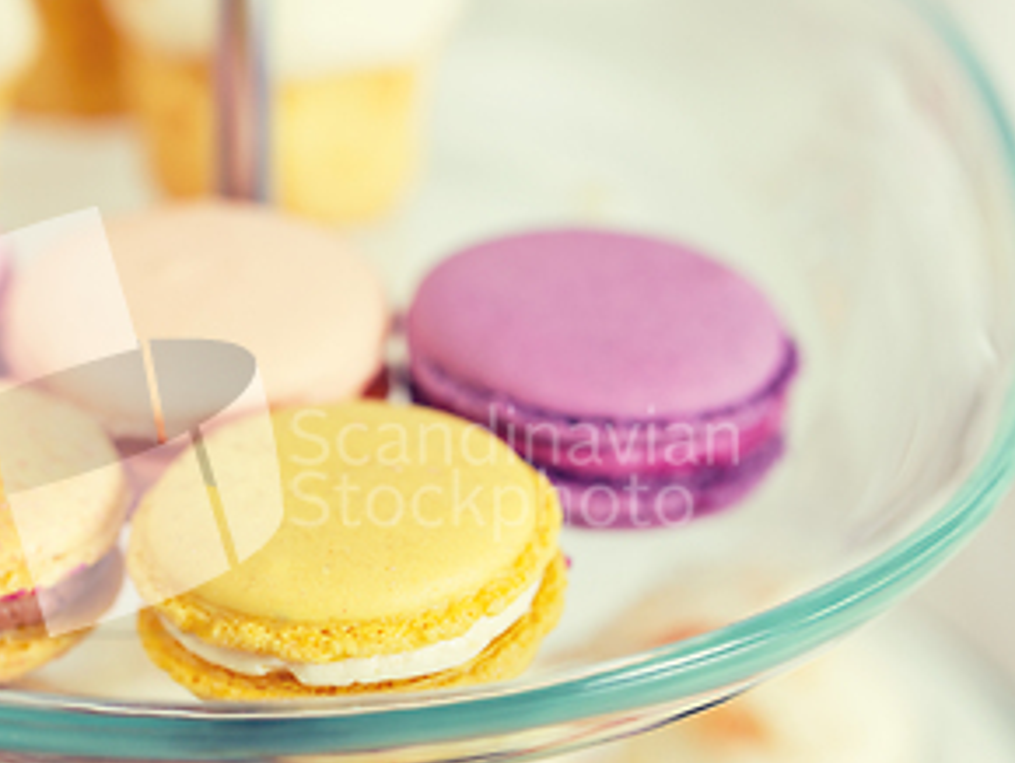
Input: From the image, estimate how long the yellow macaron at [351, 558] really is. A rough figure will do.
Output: It measures roughly 4 cm.
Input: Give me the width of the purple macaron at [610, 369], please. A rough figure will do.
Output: It's about 4 cm across.
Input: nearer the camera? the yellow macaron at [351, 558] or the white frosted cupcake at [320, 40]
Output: The yellow macaron is closer to the camera.
